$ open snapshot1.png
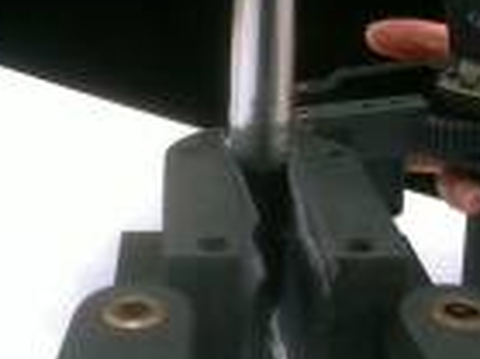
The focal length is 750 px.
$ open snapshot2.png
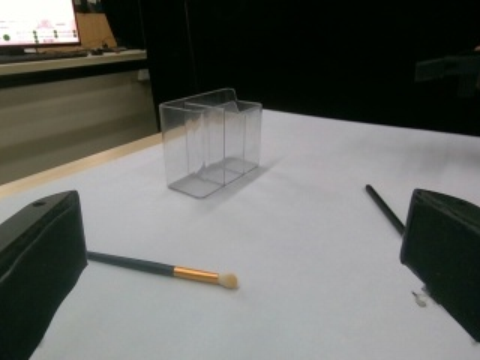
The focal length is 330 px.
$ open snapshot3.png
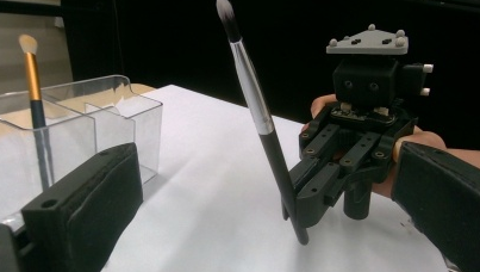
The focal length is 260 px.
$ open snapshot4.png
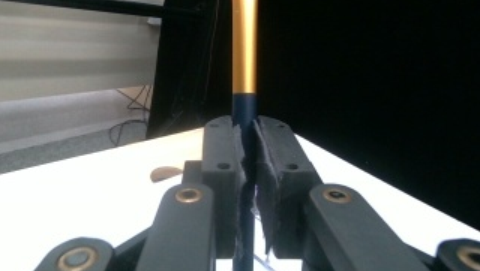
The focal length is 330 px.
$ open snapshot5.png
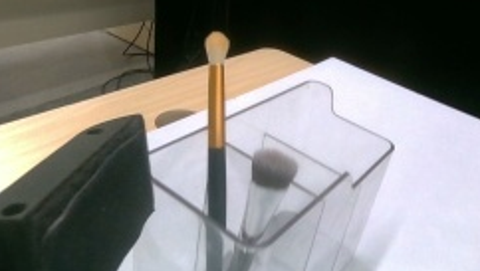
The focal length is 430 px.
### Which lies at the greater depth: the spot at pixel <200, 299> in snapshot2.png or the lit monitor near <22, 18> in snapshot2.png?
That's the lit monitor near <22, 18> in snapshot2.png.

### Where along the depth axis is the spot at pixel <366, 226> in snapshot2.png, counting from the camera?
Close to 32.1 centimeters.

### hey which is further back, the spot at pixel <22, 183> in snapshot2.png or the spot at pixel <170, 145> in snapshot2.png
The farther one is the spot at pixel <22, 183> in snapshot2.png.

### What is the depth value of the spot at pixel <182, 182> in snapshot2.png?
37.3 centimeters.

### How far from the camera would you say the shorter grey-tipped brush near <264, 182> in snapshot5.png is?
Estimated at 10.7 centimeters.

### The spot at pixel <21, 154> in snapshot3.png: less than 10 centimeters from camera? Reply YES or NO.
NO.

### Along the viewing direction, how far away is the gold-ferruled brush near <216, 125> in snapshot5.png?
The depth is 18.5 centimeters.

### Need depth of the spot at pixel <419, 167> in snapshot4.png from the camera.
The spot at pixel <419, 167> in snapshot4.png sits about 108.5 centimeters away.

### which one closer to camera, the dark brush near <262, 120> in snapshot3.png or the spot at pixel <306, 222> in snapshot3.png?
Should be the dark brush near <262, 120> in snapshot3.png.

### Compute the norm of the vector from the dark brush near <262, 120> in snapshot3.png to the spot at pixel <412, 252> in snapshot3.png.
I get 26.3 centimeters.

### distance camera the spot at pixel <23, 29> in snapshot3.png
131.6 centimeters.

